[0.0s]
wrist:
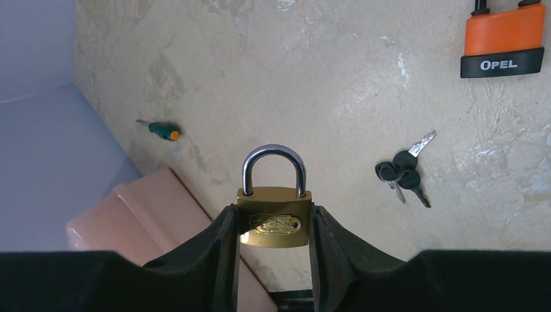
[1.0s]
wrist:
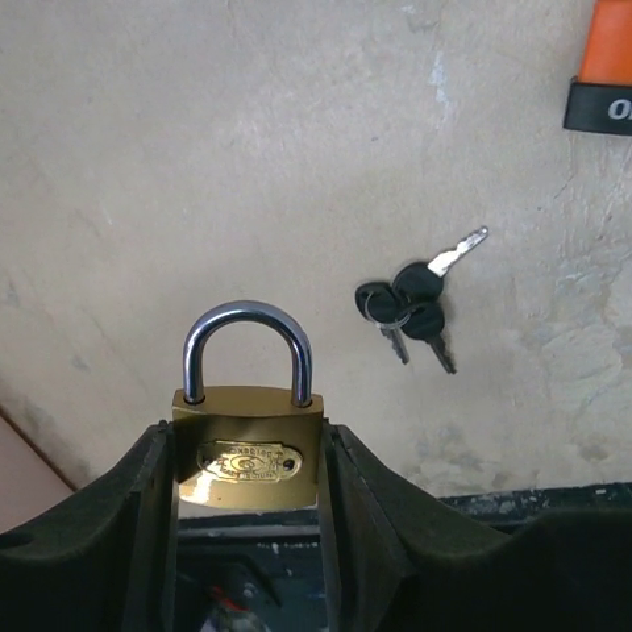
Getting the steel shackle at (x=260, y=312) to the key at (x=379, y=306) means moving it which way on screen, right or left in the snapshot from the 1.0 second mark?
Right

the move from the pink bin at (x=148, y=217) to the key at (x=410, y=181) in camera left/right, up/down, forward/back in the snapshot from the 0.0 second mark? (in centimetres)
Right 38.0 cm, then up 8.5 cm, then back 23.8 cm

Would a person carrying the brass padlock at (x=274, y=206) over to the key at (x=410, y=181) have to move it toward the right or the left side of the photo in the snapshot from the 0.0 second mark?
Right

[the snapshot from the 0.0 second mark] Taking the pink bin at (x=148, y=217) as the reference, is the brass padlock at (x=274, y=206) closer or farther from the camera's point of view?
Closer

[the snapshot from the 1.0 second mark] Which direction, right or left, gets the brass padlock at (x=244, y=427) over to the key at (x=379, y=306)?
Right

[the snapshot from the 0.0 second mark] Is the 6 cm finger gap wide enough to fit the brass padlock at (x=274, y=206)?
Yes

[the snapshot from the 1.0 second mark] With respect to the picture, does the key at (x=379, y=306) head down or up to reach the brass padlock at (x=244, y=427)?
Down

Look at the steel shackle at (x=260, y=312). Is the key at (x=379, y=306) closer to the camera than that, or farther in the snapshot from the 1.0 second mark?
Farther

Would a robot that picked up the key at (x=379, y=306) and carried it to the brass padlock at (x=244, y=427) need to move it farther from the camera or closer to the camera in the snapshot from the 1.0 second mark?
Closer

